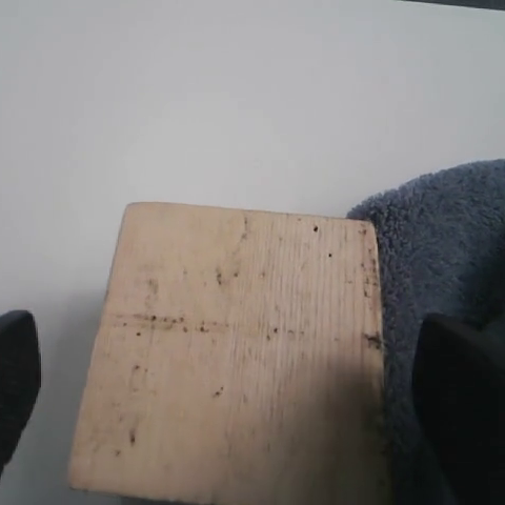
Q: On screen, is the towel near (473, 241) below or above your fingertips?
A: Above.
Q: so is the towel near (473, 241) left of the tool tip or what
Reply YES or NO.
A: NO
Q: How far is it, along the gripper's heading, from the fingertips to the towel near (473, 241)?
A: Roughly 6.1 centimetres.
